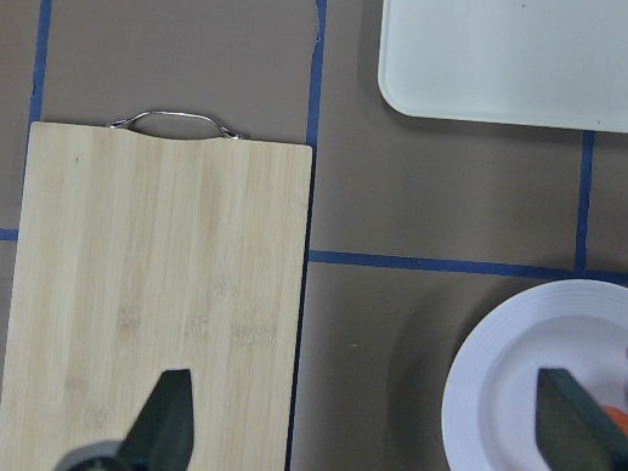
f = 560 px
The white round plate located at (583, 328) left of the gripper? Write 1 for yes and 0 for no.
0
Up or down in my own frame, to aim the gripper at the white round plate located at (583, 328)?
Down.
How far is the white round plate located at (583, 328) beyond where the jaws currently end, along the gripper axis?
29.8 cm.
